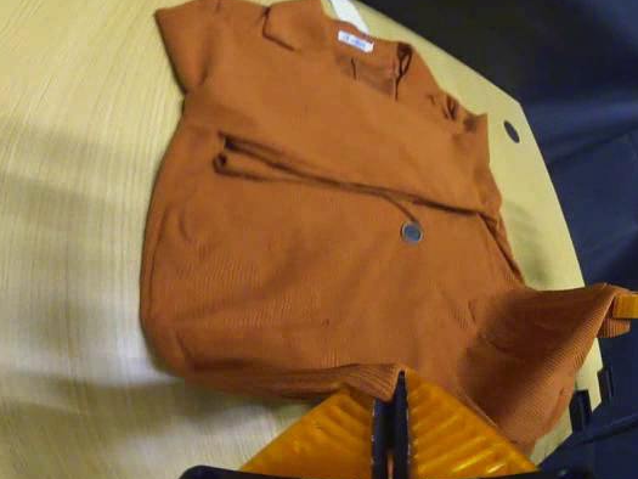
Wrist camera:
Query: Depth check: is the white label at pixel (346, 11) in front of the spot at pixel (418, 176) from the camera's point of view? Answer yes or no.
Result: no
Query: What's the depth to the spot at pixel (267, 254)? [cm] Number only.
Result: 26
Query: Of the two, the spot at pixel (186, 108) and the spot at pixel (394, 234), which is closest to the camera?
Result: spot at pixel (186, 108)
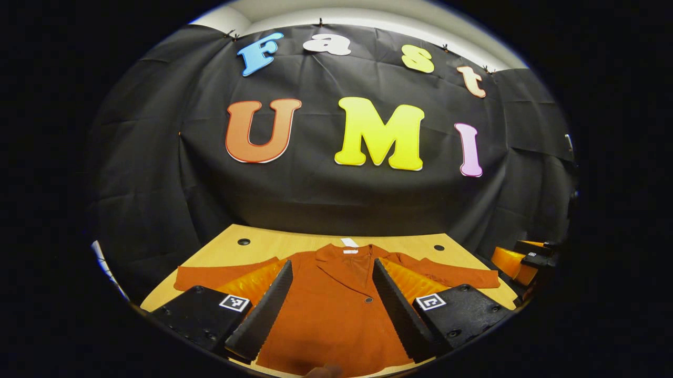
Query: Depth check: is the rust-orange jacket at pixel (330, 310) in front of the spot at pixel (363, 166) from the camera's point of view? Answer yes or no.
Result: yes
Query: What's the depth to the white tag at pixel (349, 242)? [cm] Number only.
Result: 68
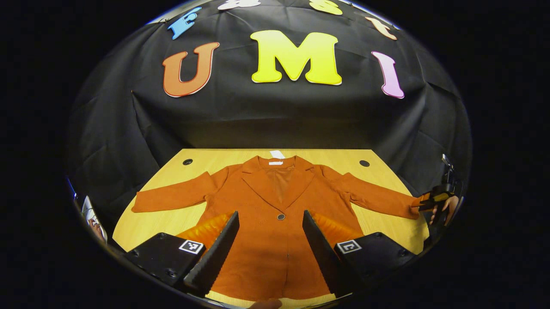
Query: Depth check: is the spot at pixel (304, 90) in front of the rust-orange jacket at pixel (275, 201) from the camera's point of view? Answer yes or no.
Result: no
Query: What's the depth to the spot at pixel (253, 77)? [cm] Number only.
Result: 45
